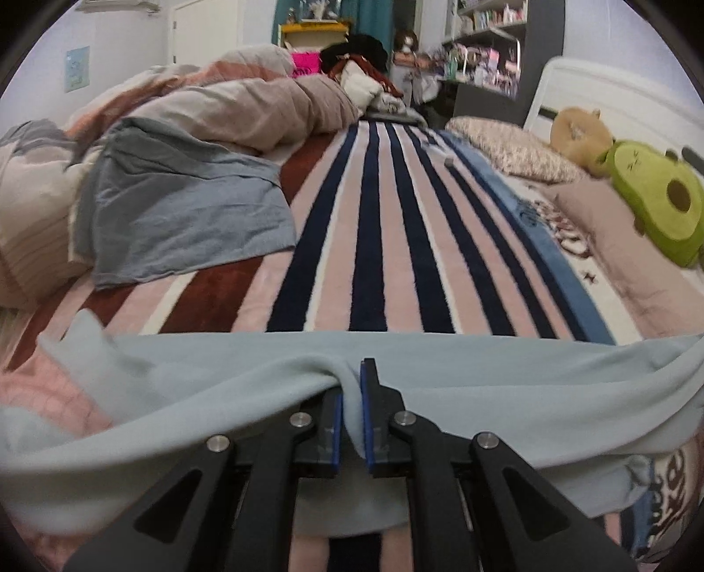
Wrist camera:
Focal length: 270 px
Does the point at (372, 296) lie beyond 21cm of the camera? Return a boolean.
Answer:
true
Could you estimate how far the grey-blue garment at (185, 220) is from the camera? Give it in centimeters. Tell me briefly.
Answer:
28cm.
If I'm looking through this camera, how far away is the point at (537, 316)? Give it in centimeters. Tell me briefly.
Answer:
The camera is 26cm from the point at (537, 316).
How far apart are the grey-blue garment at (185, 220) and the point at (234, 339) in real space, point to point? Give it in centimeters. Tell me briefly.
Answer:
Somewhere around 19cm.
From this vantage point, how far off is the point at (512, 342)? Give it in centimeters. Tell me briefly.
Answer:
Maybe 23cm.
